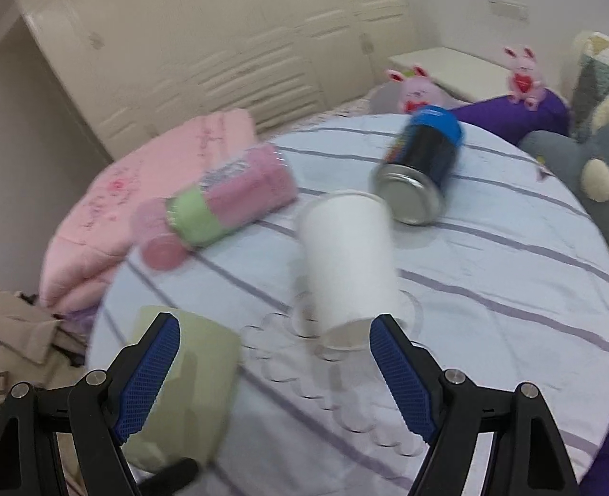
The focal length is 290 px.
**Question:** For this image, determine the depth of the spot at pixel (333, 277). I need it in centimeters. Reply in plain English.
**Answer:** Depth: 17.0 centimeters.

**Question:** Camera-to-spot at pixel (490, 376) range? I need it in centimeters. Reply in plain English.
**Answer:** About 14.2 centimeters from the camera.

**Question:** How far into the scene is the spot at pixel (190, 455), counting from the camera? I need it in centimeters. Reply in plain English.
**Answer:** About 13.5 centimeters from the camera.

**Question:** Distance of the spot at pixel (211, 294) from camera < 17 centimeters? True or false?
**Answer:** false

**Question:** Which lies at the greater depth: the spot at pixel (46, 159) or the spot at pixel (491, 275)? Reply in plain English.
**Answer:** The spot at pixel (46, 159) is deeper.

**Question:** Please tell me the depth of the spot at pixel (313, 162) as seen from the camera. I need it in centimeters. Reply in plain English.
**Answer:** Looks like 36.2 centimeters.

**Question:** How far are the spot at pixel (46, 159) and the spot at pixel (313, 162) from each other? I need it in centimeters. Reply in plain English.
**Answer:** About 306.6 centimeters apart.

